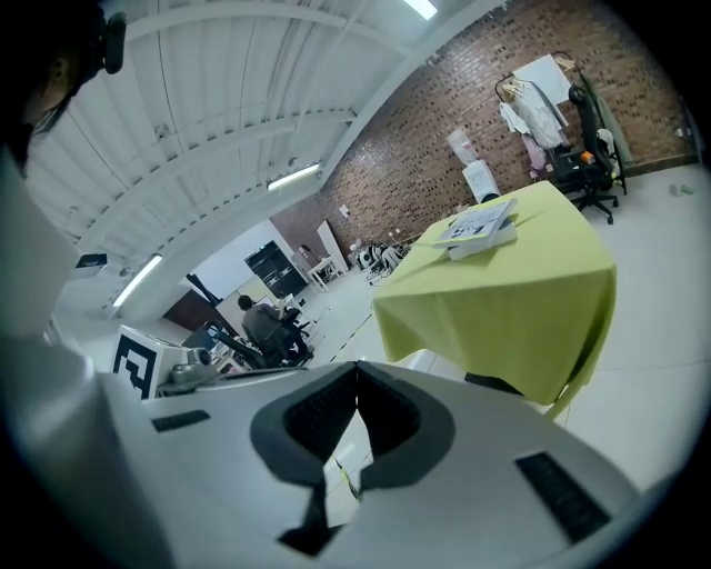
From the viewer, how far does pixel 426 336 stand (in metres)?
0.503

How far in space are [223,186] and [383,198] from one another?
3009mm

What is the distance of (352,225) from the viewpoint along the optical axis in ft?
14.501

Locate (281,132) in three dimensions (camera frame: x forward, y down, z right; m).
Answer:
(1.808, -2.142, -1.049)

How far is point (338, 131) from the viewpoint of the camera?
8.963 feet

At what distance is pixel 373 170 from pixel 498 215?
335.4cm

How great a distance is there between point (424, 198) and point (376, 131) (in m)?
1.507

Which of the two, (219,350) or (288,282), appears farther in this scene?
(288,282)

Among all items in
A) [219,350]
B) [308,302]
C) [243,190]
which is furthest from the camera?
[308,302]

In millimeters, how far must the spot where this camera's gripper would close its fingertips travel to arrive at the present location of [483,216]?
529

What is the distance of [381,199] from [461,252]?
3.397 meters

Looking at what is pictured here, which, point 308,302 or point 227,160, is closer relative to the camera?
point 227,160

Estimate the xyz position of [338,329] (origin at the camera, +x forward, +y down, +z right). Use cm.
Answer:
(229.5, 65.9, -23.5)

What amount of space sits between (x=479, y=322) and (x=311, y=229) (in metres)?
6.308

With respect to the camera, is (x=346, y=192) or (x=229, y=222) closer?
(x=229, y=222)

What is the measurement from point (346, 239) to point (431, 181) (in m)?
3.054

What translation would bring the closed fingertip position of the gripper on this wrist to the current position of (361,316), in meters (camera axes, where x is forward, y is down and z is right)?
(2.087, 0.394, 0.094)

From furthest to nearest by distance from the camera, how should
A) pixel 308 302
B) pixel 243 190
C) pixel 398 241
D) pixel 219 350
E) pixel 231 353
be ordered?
pixel 308 302
pixel 398 241
pixel 243 190
pixel 219 350
pixel 231 353

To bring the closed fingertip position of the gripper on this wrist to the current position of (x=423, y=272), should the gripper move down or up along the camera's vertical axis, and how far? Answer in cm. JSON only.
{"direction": "up", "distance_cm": 8.2}

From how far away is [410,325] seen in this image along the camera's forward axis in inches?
20.57

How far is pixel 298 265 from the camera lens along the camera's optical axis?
27.658 ft

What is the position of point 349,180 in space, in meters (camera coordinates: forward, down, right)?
(3.515, -2.349, -0.130)

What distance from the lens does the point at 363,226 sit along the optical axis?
418.5 cm

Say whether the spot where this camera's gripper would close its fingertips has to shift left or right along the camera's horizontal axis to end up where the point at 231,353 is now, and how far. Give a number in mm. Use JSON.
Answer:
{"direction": "left", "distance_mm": 1399}

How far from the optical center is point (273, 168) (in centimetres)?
270.3

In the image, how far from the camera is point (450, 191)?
2315 mm

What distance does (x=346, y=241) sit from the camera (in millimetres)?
5090
